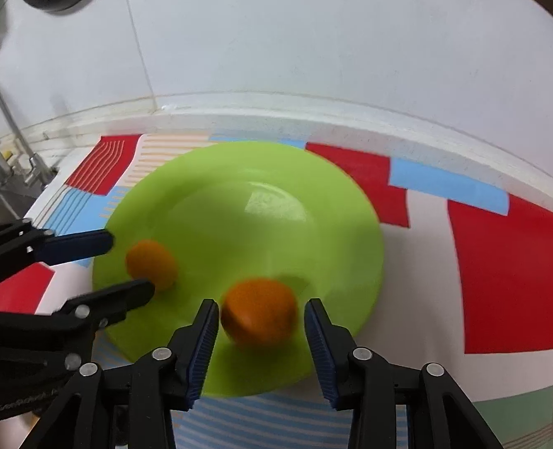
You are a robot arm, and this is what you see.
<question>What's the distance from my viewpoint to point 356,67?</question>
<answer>It's 0.189 metres away.</answer>
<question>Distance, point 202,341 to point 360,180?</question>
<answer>approx 0.195 metres</answer>
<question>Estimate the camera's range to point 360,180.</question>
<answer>I'd say 0.225 metres.</answer>
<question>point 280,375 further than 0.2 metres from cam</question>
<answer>No</answer>
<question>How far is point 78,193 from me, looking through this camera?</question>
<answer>About 0.236 metres.</answer>
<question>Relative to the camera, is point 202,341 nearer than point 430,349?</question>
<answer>Yes</answer>
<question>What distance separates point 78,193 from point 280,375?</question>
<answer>Best guess: 0.290 metres.</answer>
